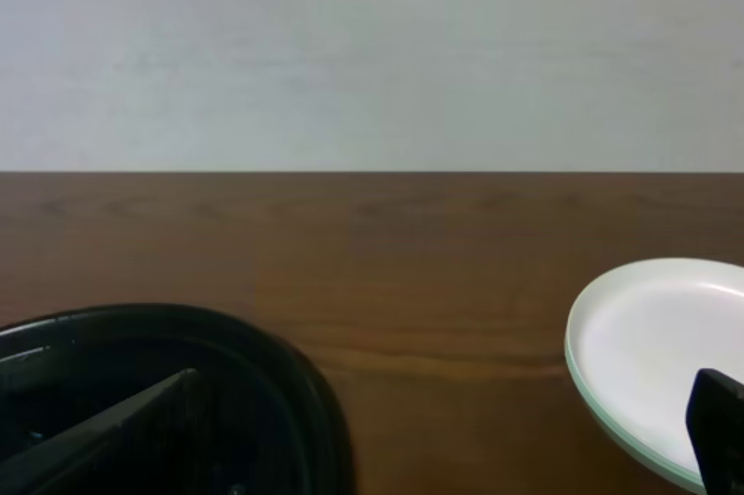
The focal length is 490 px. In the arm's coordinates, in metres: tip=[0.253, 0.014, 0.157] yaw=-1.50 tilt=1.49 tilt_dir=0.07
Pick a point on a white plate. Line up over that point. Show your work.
White plate: pixel (673, 316)
Where the gripper would land: below the picture
Gap right in the picture ≈ 0.160 m
Gap up in the picture ≈ 0.217 m
Picture right, in the arm's axes = (cos(yaw), sin(yaw)) = (cos(-1.50), sin(-1.50)) = (0.071, -0.997)
Picture up, in the arm's axes = (-sin(yaw), cos(yaw)) = (0.997, 0.071)
Move = gap right × picture right + gap up × picture up = 0.160 × (0.071, -0.997) + 0.217 × (0.997, 0.071) = (0.228, -0.144) m
Target = tip + move = (0.253, 0.014) + (0.228, -0.144) = (0.481, -0.130) m
Length of the move = √(0.228² + (-0.144)²) = 0.270 m
Lined up before the move (within 0.02 m)? 0.270 ≥ 0.02, so no
